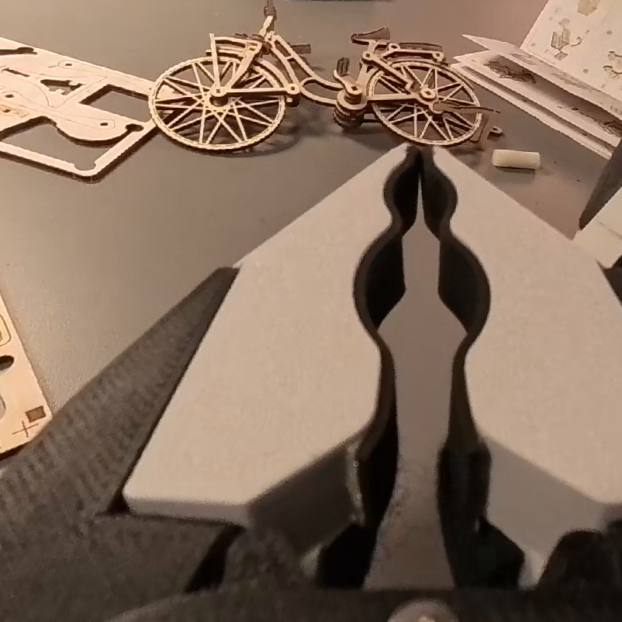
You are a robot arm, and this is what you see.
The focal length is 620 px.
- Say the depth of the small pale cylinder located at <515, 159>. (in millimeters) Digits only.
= 329
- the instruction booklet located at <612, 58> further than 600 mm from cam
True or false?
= False
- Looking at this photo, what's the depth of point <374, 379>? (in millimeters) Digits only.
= 80
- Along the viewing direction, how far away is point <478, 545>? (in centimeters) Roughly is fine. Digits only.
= 18
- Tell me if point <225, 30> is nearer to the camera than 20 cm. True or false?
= False
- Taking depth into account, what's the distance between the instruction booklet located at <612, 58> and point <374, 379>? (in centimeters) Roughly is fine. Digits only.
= 45
